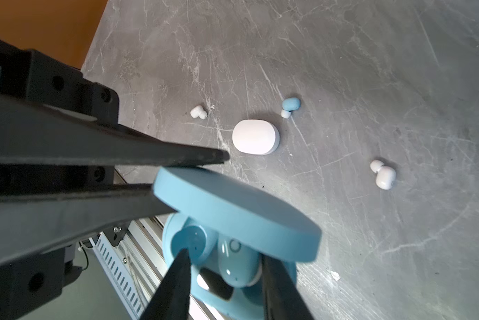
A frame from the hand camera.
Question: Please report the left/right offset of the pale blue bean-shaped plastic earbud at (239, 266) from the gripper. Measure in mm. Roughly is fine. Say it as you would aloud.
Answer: Right: four millimetres.

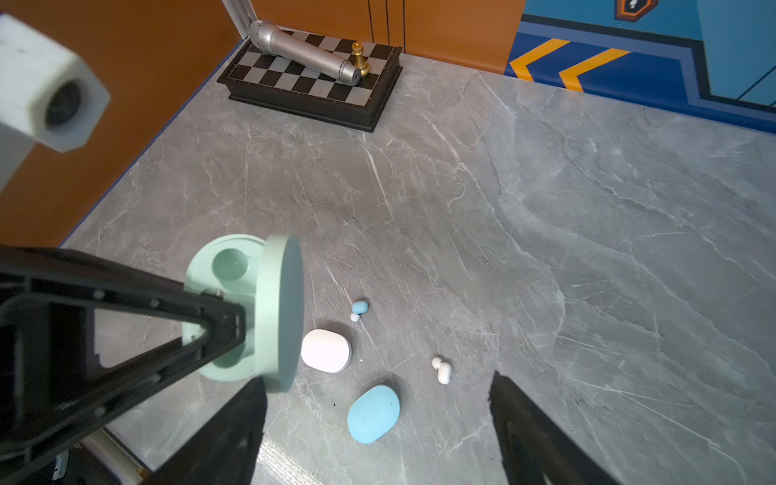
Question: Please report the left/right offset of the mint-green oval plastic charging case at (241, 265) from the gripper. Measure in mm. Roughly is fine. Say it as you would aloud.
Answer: Left: sixty-four millimetres.

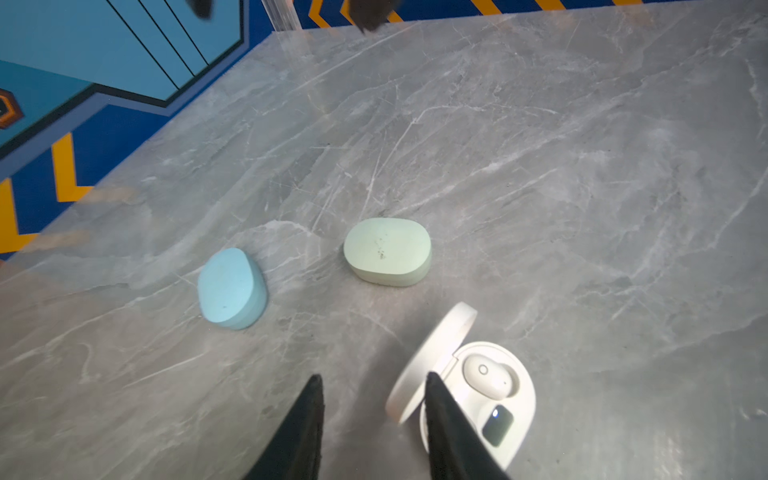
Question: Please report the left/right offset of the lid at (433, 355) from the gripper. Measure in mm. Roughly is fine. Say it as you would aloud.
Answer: Right: twenty-six millimetres.

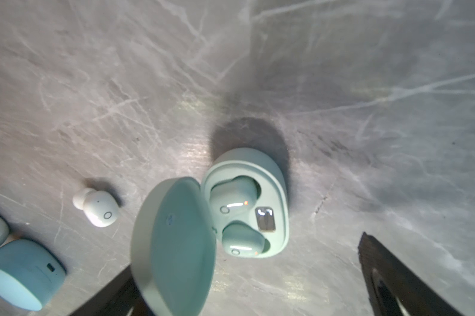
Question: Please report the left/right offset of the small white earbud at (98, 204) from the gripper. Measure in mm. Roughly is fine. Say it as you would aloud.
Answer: Left: one hundred one millimetres.

